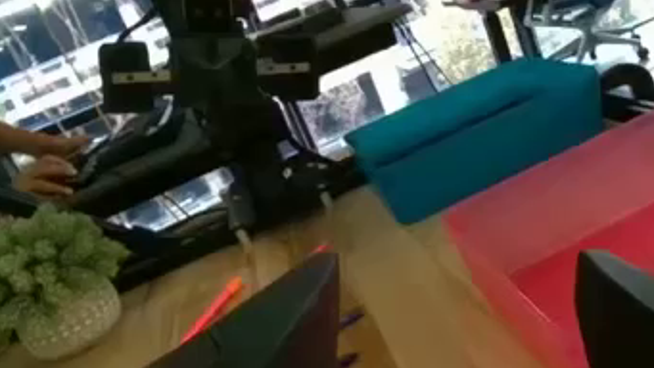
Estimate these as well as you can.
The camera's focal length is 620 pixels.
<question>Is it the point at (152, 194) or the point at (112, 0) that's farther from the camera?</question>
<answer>The point at (112, 0).</answer>
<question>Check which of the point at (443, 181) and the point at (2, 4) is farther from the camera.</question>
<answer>The point at (2, 4).</answer>
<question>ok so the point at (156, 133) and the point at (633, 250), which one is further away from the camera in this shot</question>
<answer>The point at (156, 133).</answer>
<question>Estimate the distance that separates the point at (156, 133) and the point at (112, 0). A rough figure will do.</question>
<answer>96 in.</answer>
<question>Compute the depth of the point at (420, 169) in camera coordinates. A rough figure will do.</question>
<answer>24 in.</answer>
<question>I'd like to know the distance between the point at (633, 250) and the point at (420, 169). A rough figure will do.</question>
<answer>9 in.</answer>
